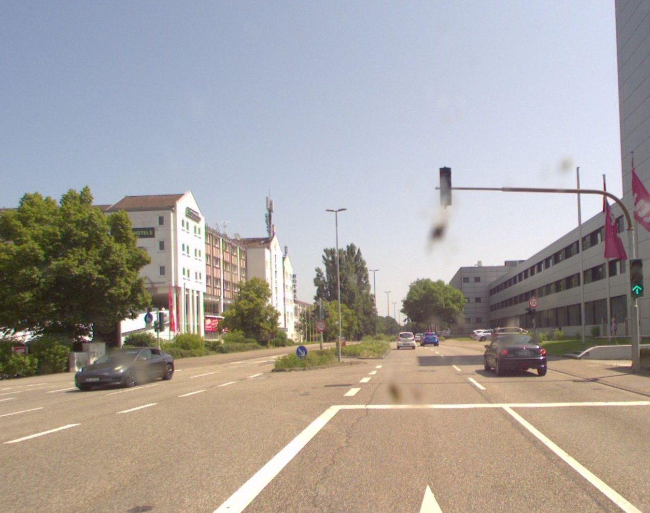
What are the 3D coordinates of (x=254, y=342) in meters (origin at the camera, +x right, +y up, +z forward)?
(-7.91, -10.26, 60.92)

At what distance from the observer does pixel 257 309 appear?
61813 millimetres

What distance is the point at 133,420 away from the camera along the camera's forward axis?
1006 cm

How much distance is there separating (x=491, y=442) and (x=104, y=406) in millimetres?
10475

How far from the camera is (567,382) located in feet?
43.2

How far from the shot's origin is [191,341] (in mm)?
44059

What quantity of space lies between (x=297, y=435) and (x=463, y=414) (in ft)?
10.5

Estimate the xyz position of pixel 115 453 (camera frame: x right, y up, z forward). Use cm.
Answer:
(-270, -259, 687)

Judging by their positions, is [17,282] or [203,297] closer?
[17,282]

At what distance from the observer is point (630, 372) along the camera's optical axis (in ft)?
46.0

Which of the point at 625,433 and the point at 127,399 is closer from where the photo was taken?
the point at 625,433

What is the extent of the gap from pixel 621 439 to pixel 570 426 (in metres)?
1.05

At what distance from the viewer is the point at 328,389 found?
13538 mm

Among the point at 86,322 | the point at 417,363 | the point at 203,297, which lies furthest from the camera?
the point at 203,297

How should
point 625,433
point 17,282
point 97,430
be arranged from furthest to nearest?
point 17,282, point 97,430, point 625,433

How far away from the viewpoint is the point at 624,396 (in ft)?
32.7

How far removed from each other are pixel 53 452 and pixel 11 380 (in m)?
23.8

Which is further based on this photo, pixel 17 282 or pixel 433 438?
pixel 17 282

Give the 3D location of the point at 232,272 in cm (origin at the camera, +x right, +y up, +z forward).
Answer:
(-1357, -285, 8142)

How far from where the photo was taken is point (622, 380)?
1252 cm

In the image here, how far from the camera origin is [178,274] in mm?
62671

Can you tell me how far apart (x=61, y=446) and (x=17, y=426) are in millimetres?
3708

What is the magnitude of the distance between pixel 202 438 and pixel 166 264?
56227 millimetres
